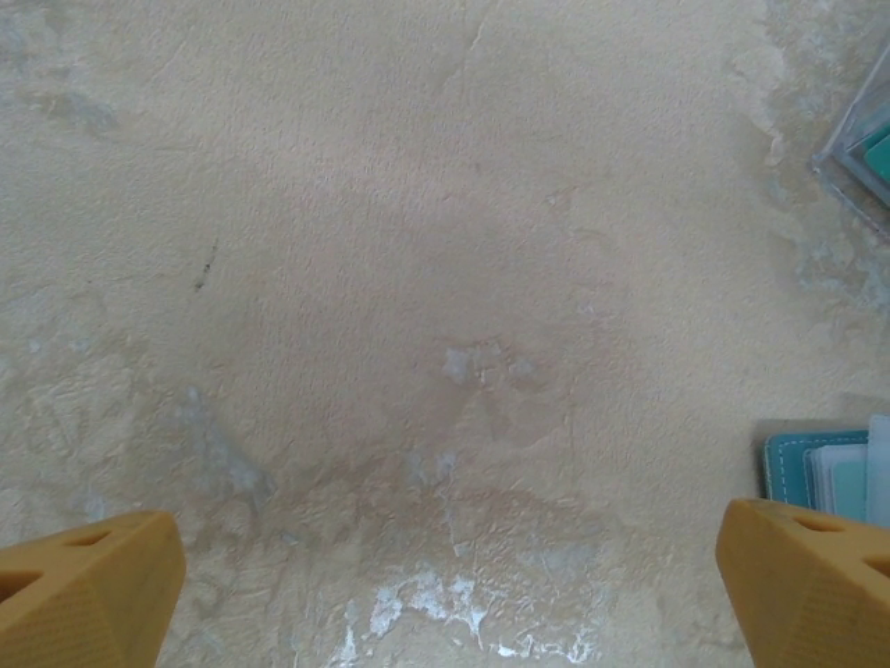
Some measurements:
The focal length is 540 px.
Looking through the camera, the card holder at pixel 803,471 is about 16.7 centimetres away.
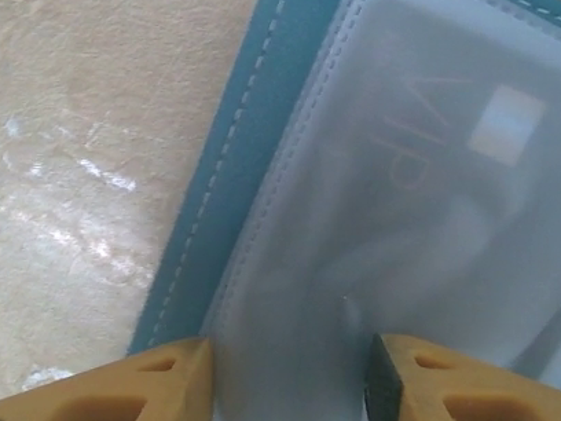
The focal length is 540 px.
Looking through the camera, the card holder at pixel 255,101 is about 9.0 centimetres away.
